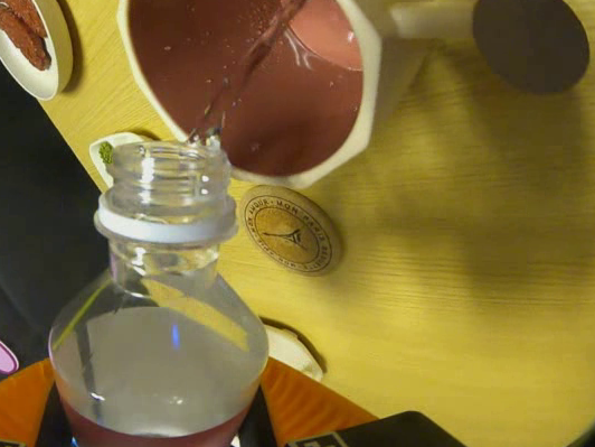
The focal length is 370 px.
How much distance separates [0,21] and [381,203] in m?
0.47

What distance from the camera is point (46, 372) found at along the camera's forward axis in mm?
101

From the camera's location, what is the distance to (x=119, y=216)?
0.251 feet

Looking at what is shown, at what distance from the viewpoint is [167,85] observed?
11.1 cm

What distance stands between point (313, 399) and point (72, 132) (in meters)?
0.55

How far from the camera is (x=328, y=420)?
0.10 meters

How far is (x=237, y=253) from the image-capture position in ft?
1.38

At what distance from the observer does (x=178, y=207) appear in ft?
0.26

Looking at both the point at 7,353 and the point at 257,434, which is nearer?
the point at 257,434

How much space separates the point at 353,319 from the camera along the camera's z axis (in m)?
0.37

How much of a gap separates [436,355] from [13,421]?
1.127ft

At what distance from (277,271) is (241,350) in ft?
0.97

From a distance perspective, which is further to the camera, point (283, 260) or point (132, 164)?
point (283, 260)

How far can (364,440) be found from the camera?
8.1 centimetres

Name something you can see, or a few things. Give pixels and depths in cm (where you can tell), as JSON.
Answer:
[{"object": "small white dish", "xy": [25, 29], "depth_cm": 26.1}, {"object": "clear plastic bottle", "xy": [158, 348]}, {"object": "dark round coaster", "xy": [529, 35]}, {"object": "cream cup", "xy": [256, 49]}, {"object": "round wooden table", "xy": [497, 270]}, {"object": "printed emblem", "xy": [291, 229], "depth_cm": 31.3}]

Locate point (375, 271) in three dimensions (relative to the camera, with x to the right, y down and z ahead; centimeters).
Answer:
(6.6, 4.4, 29.4)

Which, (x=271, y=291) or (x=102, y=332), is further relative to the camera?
(x=271, y=291)

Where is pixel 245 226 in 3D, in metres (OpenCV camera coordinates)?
(-0.052, 0.004, 0.364)
